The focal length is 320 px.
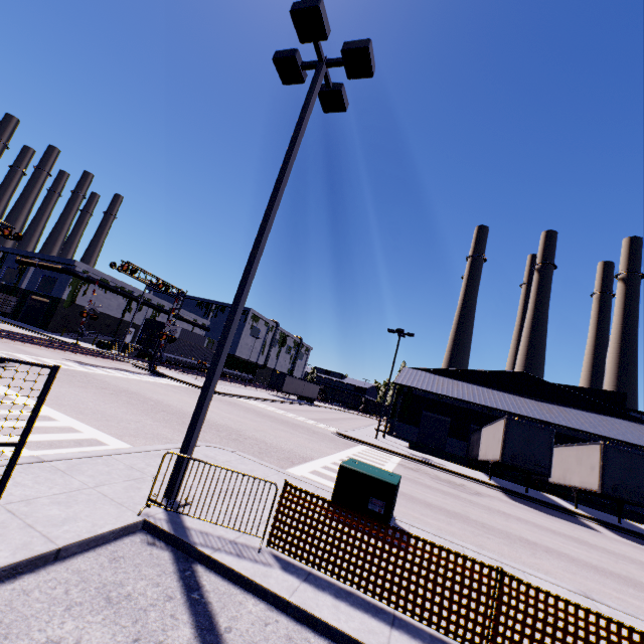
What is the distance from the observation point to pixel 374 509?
7.12 meters

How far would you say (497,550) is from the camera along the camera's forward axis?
8984mm

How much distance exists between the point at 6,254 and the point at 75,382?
190 feet

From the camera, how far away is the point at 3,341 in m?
22.4

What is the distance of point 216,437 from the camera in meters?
12.8

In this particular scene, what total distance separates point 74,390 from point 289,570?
1345 cm

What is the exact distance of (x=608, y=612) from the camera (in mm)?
6406

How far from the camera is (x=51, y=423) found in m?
8.81

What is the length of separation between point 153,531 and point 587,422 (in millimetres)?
35520

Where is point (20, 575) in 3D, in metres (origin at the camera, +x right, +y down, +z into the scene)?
(-3.20, 2.69, 3.42)

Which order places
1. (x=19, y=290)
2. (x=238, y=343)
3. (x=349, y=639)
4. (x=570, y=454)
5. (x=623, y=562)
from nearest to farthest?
(x=349, y=639)
(x=623, y=562)
(x=570, y=454)
(x=19, y=290)
(x=238, y=343)

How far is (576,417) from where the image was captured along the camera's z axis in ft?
96.1

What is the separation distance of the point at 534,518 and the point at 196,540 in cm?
1666

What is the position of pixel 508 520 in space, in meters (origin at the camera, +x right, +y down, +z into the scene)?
(7.55, 8.04, 13.02)

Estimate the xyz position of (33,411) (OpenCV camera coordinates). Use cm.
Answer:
(-247, 76, 276)

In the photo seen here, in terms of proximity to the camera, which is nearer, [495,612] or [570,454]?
[495,612]

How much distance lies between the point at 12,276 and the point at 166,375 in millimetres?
42421

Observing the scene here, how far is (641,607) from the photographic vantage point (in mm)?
7926

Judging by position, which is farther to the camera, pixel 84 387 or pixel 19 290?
pixel 19 290

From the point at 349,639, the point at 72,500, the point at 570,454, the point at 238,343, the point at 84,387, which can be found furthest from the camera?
the point at 238,343

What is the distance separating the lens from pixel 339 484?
24.6ft

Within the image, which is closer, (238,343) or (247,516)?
(247,516)

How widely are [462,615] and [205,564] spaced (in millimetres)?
3470
